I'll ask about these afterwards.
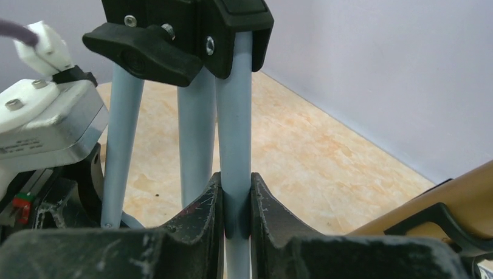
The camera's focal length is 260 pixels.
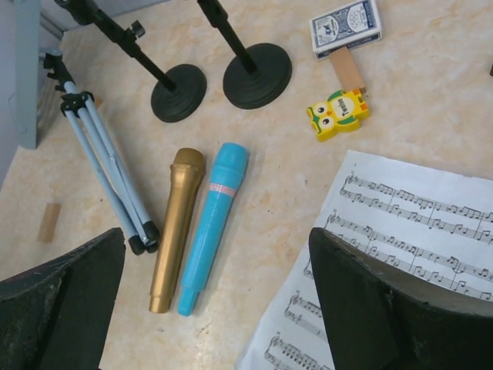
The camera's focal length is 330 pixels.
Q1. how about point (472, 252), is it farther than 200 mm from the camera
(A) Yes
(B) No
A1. A

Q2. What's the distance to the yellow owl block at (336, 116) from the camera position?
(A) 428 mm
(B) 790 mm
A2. A

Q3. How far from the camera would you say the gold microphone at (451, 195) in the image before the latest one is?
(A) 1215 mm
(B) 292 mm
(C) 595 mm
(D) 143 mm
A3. D

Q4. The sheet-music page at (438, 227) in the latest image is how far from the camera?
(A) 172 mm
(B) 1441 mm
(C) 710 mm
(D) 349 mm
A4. D

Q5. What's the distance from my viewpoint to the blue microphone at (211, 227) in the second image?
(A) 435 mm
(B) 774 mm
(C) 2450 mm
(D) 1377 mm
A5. A

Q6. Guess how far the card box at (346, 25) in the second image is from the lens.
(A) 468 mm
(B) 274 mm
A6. A

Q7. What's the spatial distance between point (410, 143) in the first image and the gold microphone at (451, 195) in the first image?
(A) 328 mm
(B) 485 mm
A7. B

